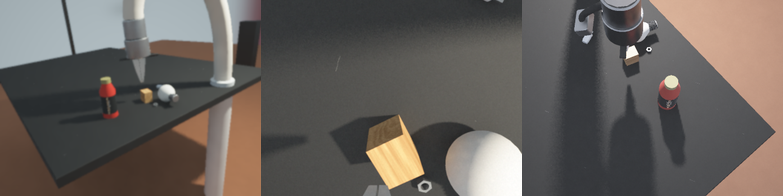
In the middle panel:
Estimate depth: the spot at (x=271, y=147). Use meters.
roughly 0.175 m
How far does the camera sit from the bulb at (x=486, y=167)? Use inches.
roughly 5.1 in
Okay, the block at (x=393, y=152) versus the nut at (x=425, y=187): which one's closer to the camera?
the block
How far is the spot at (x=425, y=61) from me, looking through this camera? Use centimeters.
roughly 15.9 cm
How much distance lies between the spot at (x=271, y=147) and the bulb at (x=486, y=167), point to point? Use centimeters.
roughly 17.8 cm
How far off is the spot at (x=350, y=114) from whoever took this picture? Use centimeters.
roughly 16.9 cm
